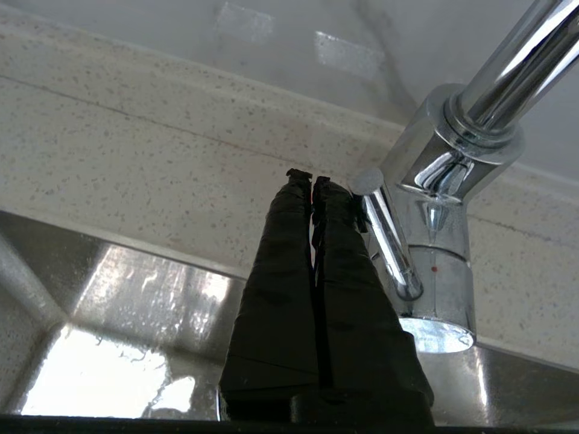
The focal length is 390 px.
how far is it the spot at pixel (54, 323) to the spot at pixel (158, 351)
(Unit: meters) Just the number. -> 0.10
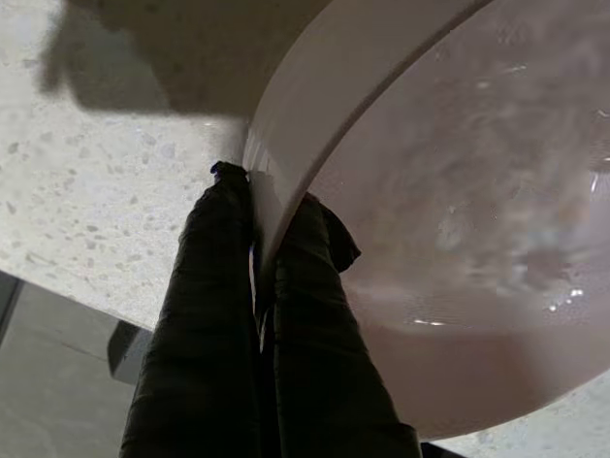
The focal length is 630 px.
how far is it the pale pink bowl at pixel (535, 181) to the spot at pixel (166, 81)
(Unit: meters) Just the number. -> 0.10
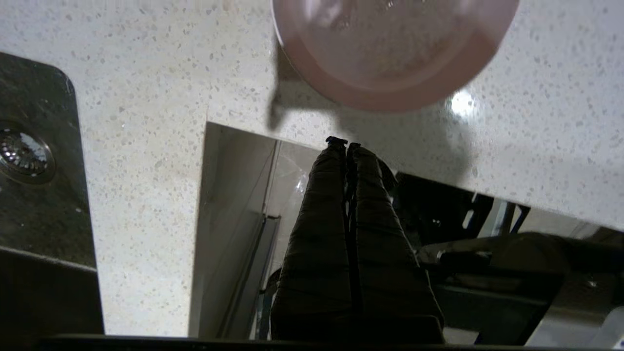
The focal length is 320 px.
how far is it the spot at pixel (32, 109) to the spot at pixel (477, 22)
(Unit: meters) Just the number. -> 0.59
